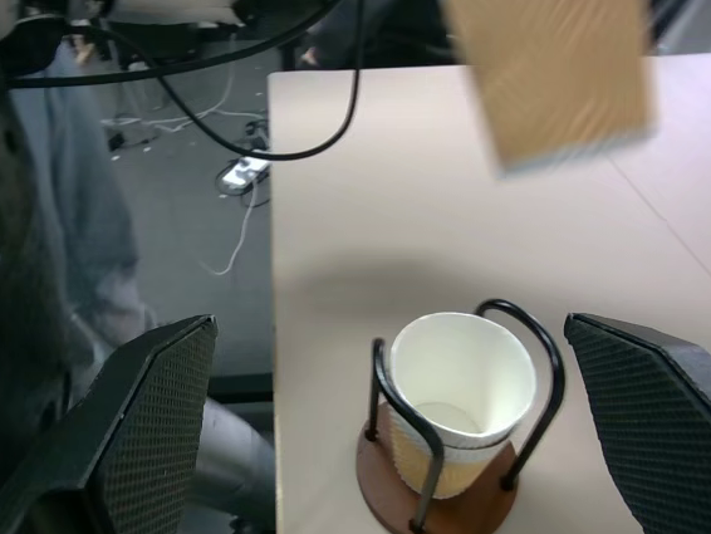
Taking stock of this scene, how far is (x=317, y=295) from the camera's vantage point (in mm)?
425

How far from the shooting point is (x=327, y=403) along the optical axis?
0.354m

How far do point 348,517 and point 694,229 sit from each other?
438mm

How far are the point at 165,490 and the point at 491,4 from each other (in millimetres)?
182

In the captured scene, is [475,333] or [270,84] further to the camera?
[270,84]

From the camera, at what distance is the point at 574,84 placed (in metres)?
0.176

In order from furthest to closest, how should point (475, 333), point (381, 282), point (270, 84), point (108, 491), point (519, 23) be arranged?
point (270, 84) > point (381, 282) > point (475, 333) > point (519, 23) > point (108, 491)

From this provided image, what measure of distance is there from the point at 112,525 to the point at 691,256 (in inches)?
21.23

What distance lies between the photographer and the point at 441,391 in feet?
0.962

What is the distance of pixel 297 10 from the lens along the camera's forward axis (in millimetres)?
326

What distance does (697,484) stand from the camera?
0.220 feet

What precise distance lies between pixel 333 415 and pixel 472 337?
13.1 centimetres

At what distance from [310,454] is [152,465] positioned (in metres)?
0.276

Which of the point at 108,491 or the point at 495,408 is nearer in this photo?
the point at 108,491

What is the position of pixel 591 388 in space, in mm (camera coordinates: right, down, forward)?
(46, 24, 97)

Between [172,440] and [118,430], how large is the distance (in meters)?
0.017

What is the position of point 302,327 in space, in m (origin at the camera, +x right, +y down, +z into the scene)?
(-0.044, 0.049, 0.401)

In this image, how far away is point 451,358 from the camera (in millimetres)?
278

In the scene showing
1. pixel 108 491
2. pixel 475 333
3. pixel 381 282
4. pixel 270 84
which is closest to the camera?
pixel 108 491

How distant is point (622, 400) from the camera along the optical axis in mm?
85

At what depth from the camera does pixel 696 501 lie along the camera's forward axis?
6.7 cm

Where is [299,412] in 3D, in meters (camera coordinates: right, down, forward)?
(-0.040, 0.103, 0.348)
